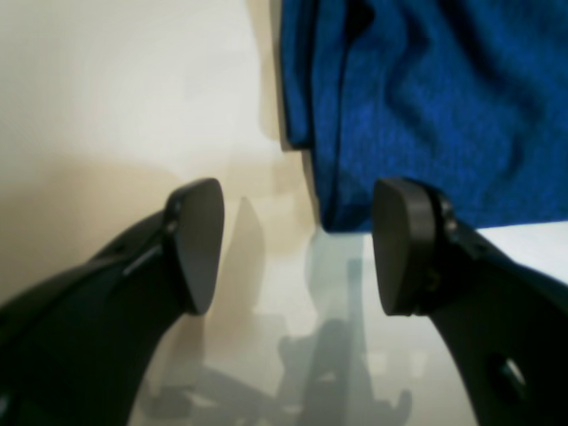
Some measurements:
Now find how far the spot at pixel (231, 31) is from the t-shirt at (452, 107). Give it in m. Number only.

0.103

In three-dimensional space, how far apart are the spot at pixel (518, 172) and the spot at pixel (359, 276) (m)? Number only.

0.087

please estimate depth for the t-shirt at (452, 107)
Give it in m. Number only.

0.141

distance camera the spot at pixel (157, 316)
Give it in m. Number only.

0.082

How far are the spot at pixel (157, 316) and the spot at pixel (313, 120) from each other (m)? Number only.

0.093

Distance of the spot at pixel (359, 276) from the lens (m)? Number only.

0.139

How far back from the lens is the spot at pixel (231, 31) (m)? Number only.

0.138

